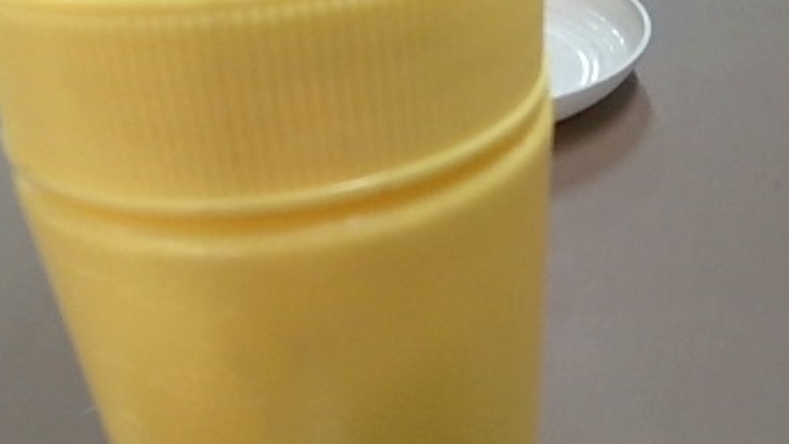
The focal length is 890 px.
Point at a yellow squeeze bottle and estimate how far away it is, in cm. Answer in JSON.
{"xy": [261, 49], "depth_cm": 6.3}
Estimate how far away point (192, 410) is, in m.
0.081
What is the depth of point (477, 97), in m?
0.072
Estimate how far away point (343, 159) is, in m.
0.069
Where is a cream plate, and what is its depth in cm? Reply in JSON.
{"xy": [596, 26], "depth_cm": 46.1}
